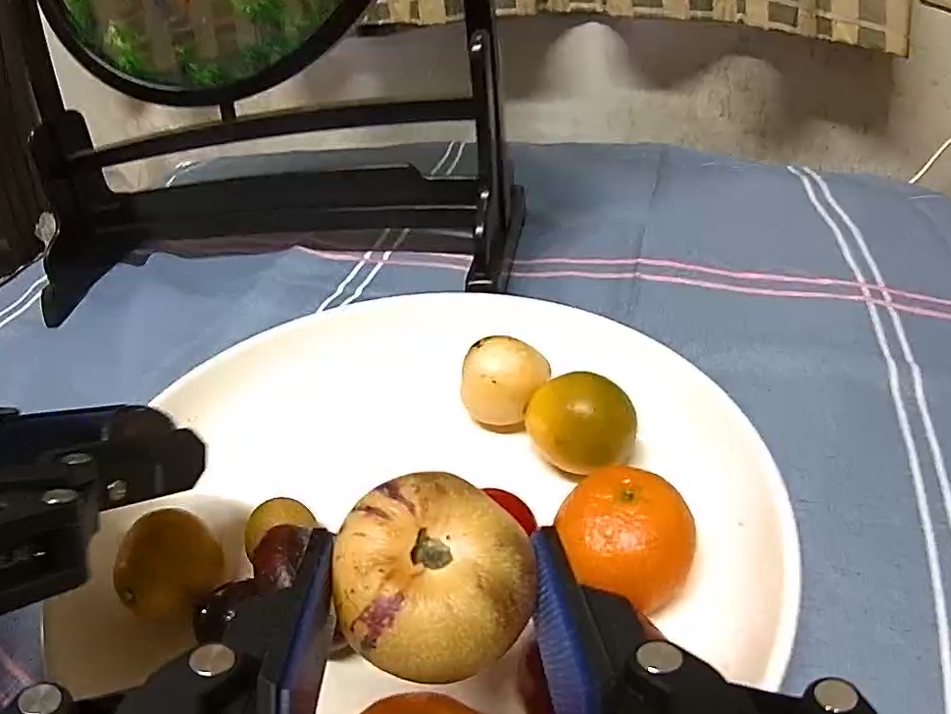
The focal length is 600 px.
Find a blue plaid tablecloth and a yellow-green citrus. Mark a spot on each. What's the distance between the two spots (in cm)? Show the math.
Blue plaid tablecloth: at (888, 361), depth ≈ 22.9 cm
Yellow-green citrus: at (581, 422), depth ≈ 20.5 cm
Gap in the image plane ≈ 16.6 cm
Depth gap = 22.9 − 20.5 = 2.4 cm
Distance = √(gap in the image plane² + depth gap²) = √(16.6² + 2.4²) = 16.8 cm
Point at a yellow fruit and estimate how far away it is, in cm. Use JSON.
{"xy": [168, 562], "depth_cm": 17.1}
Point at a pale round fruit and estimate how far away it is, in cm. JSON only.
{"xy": [503, 381], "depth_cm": 23.0}
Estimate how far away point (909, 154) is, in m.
0.687
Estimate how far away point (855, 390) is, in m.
0.222
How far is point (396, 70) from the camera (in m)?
0.924
